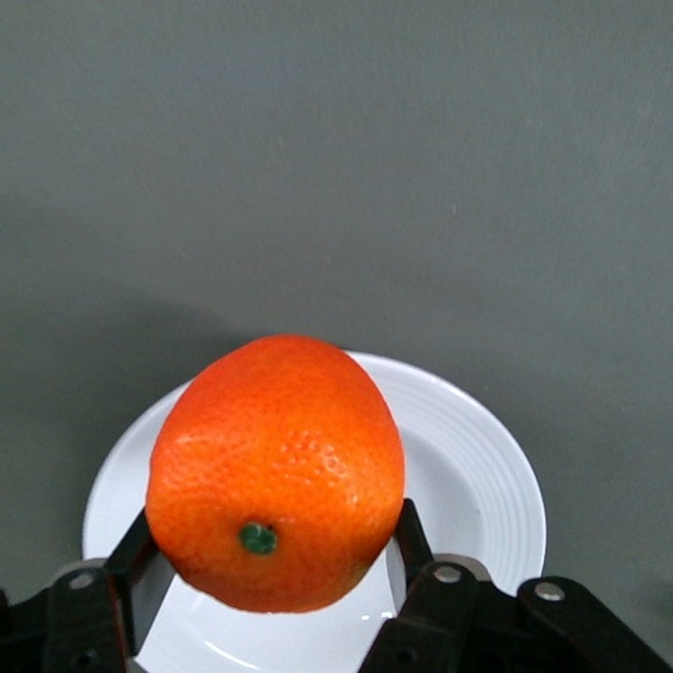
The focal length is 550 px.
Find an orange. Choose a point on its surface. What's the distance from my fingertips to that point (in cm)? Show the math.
Where the fingertips would meet: at (281, 547), depth ≈ 16.4 cm
Orange: at (275, 494), depth ≈ 11.8 cm
Forward = object depth − fingertip depth = 11.8 − 16.4 = -4.6 cm
Right of the fingertips ≈ 0.2 cm
Down from the fingertips ≈ -2.9 cm
Total distance = √(forward² + right² + down²) = √((-4.6)² + 0.2² + (-2.9)²) = 5.4 cm
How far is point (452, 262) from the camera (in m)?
0.247
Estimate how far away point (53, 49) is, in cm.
21.4
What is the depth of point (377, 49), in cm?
21.7
